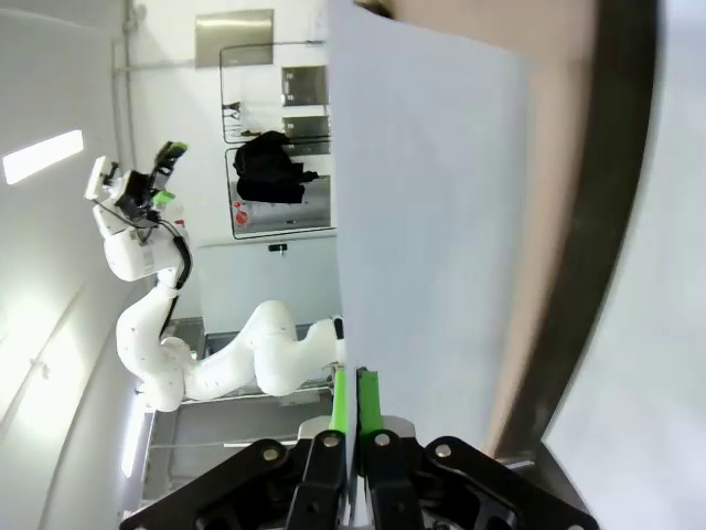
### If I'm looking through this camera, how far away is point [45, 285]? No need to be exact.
210 cm

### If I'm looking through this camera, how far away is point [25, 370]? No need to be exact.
170 cm

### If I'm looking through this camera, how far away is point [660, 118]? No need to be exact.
13 cm

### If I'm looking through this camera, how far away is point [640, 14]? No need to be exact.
12 cm

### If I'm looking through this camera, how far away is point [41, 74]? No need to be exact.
190 cm

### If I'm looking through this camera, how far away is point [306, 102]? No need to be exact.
392 cm

